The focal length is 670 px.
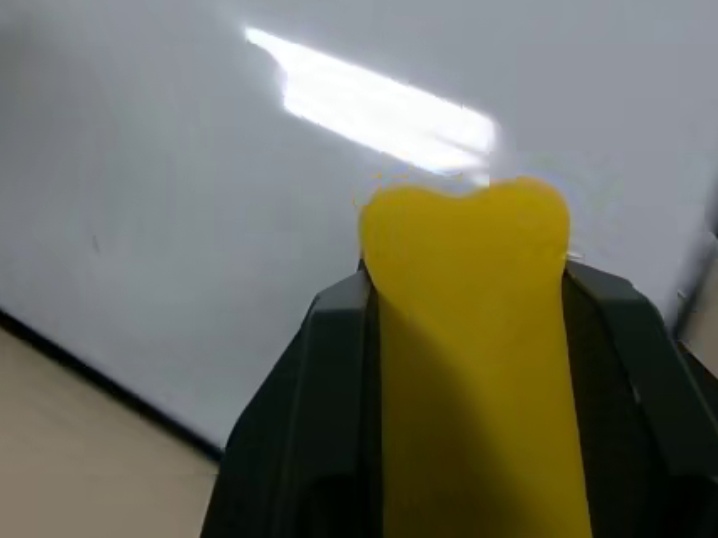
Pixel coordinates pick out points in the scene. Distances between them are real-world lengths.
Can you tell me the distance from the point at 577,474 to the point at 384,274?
0.037 metres

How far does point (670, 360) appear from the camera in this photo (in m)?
0.070

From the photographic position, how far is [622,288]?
86 mm

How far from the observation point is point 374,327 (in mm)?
86

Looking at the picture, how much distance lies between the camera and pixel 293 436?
6.6 centimetres

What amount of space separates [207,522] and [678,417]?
0.046 metres

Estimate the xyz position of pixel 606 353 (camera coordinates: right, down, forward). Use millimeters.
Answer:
(28, 10, 75)

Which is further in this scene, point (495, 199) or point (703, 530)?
point (495, 199)

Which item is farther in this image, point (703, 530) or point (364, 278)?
point (364, 278)

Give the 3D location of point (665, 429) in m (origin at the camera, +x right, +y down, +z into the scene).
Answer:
(0.030, 0.016, 0.064)

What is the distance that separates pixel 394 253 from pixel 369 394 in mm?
28

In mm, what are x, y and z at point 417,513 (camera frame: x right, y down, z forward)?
(8, 32, 87)

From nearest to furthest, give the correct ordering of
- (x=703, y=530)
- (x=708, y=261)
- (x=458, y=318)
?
1. (x=703, y=530)
2. (x=458, y=318)
3. (x=708, y=261)

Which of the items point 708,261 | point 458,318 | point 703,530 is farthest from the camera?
point 708,261

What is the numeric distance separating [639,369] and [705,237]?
7.6 centimetres

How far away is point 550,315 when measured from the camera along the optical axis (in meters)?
0.091

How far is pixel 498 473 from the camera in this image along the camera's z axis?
0.086 metres

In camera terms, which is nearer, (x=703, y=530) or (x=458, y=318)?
(x=703, y=530)

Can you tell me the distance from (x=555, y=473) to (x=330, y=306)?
0.036m

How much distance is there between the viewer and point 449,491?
0.087 metres

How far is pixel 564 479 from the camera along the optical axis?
3.36 inches

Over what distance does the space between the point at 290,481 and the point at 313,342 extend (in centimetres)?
1.8

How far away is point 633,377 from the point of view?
0.222 feet
